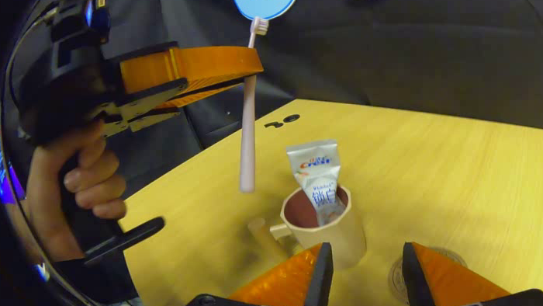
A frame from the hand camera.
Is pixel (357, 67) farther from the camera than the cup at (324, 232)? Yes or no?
yes
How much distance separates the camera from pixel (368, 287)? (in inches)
9 in
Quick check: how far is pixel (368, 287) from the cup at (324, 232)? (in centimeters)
9 cm
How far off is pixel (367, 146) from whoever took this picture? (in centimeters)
45 cm
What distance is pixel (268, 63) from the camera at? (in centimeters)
76 cm
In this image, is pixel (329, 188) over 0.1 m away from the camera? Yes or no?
yes
